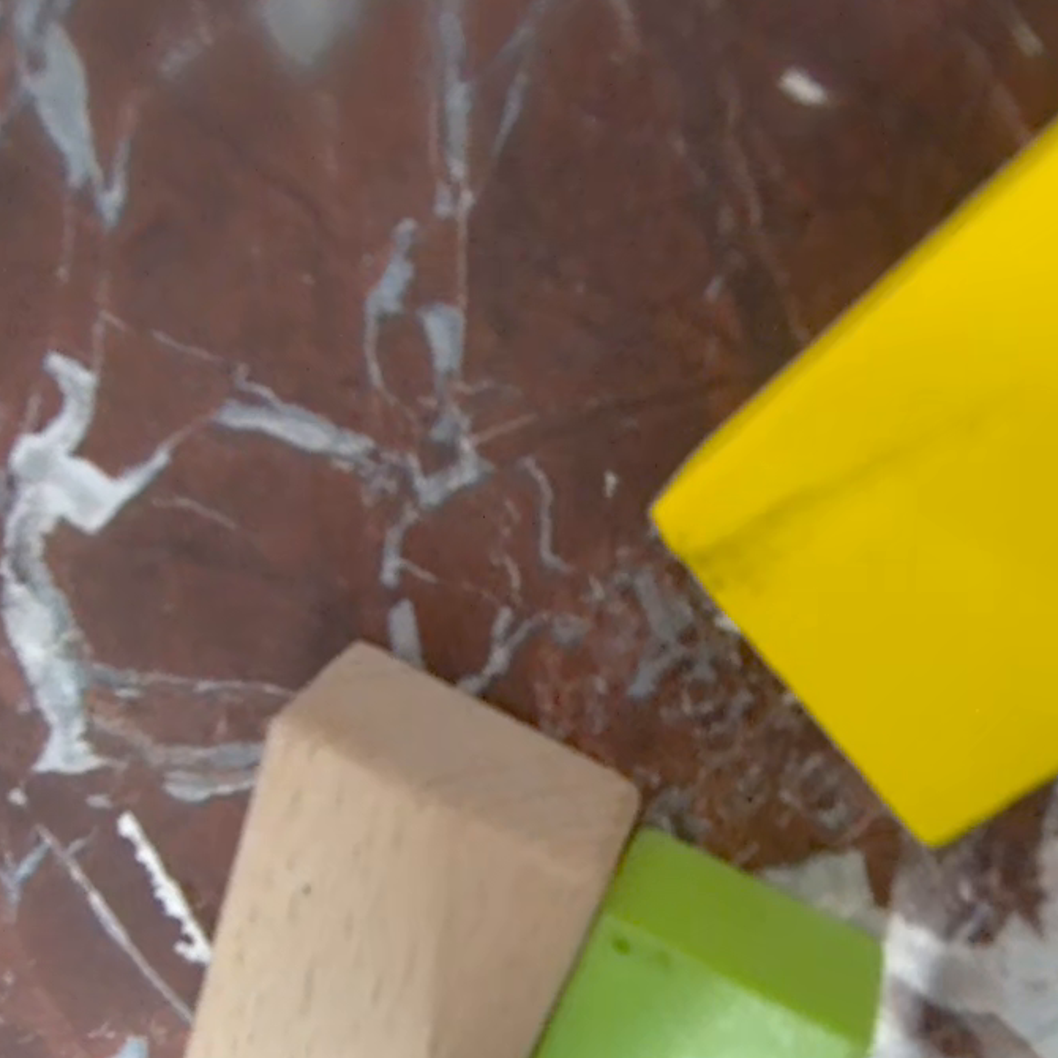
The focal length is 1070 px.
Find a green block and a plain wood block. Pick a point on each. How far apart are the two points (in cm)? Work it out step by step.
Green block: pixel (709, 1028), depth: about 8.6 cm
Plain wood block: pixel (425, 856), depth: about 8.5 cm
Gap across the image: about 2.6 cm
Depth gap = 8.6 - 8.5 = 0.1 cm
Distance = sqrt(gap across the image^2 + depth gap^2) = sqrt(2.6^2 + 0.1^2) = 2.6 cm
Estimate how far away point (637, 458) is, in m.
0.085
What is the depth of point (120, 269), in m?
0.089
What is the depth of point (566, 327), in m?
0.083
